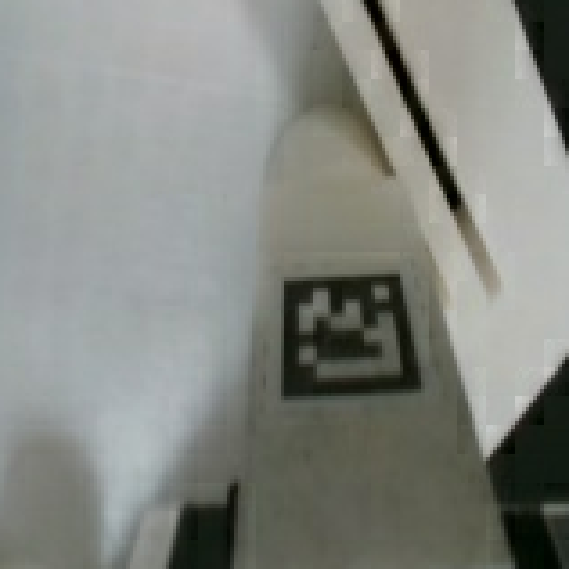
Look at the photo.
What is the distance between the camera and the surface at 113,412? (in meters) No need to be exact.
0.16 meters
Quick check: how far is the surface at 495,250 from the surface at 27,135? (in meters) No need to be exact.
0.11 meters
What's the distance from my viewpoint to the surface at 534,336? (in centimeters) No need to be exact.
13 centimeters
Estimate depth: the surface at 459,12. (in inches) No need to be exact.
4 inches
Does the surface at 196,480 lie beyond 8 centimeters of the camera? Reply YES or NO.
YES
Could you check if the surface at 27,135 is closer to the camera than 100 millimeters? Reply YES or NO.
NO
